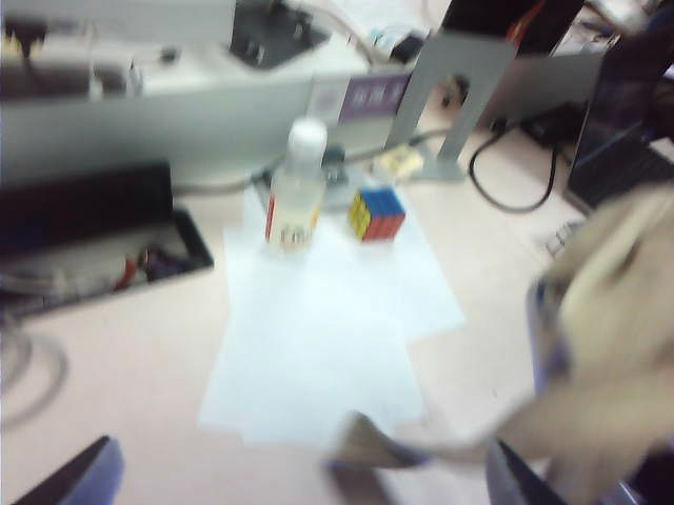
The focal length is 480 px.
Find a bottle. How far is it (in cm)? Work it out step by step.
Position in the image: (298, 181)
Edges: (273, 178), (323, 190)
Size in pixels = sqrt((323 - 273)**2 + (190 - 178)**2) = 51 px
Physical size ~ 6.0 cm
Depth = focal length * physical size / size in pixels = 480 * 6.0 / 51 = 56.5 cm
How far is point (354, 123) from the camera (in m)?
0.746
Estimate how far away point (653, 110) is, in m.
1.263
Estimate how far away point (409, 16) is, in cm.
120.1
